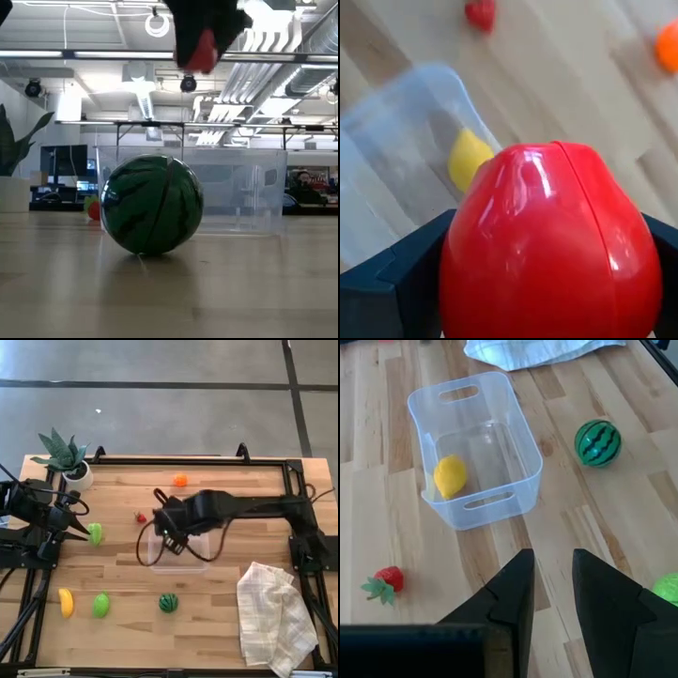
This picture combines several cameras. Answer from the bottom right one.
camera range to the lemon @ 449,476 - 393 millimetres
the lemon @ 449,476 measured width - 46 millimetres
